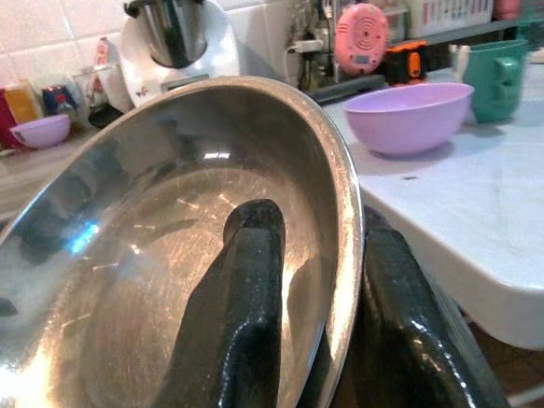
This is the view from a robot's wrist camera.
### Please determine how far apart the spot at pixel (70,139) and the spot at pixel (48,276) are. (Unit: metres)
0.966 m.

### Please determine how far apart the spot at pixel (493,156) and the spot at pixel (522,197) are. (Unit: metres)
0.101 m.

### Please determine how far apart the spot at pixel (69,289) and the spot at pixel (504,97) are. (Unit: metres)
0.484 m.

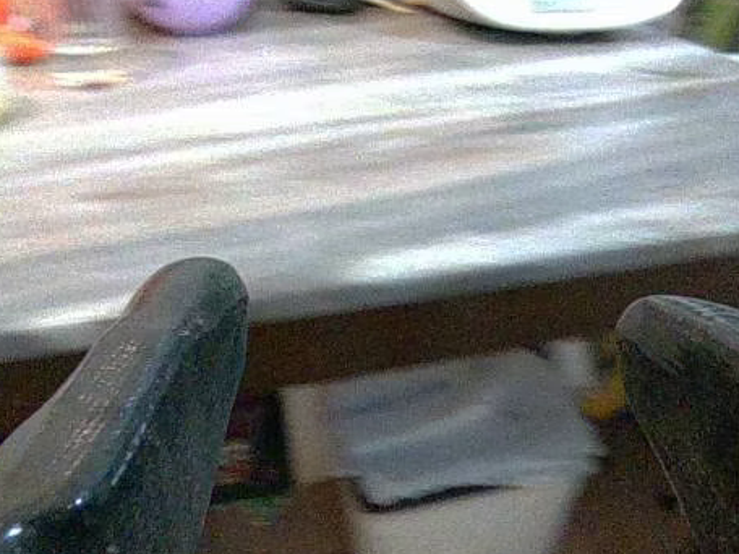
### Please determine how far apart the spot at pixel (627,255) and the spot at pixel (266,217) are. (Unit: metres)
0.192 m.

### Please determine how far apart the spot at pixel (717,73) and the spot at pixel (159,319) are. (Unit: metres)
0.633 m.

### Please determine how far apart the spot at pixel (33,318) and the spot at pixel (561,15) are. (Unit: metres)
0.577 m.

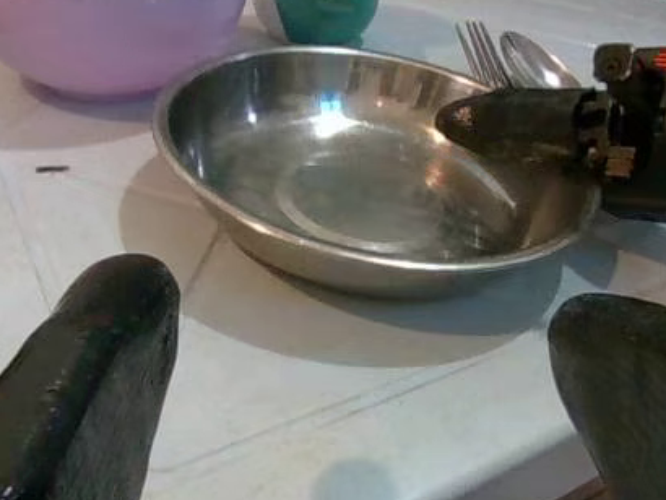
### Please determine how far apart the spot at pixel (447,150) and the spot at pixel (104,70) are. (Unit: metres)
0.152 m.

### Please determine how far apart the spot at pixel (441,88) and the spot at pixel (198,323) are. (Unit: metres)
0.162 m.

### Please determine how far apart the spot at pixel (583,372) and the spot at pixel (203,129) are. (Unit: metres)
0.206 m.

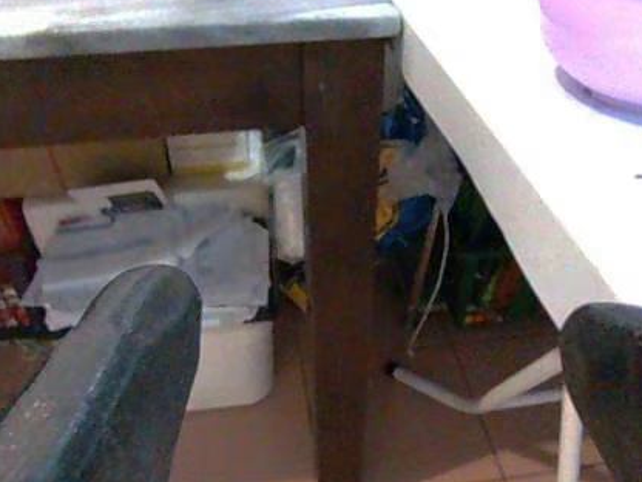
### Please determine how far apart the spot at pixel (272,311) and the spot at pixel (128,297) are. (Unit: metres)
0.832 m.

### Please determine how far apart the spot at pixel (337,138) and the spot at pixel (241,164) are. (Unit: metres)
0.605 m.

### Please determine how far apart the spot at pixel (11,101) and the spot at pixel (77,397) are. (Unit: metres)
0.430 m.

